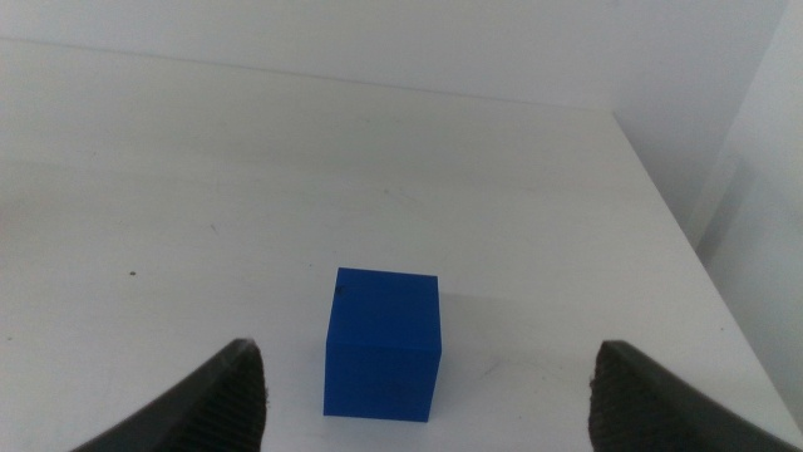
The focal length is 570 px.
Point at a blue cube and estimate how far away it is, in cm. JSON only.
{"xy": [383, 339], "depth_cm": 24.1}
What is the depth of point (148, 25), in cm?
60.1
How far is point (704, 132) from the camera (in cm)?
64.1
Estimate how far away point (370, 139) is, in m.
0.51
